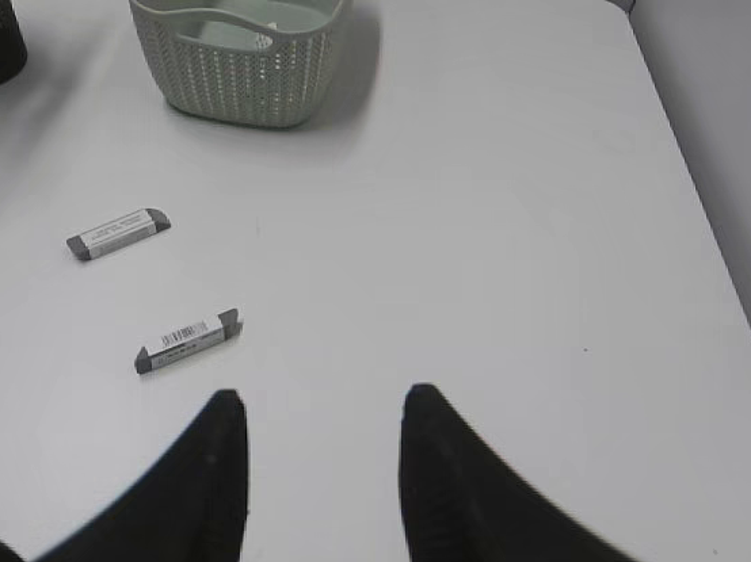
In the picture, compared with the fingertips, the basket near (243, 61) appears higher.
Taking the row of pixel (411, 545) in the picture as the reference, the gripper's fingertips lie above it.
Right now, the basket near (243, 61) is 15.1 in from the gripper tips.
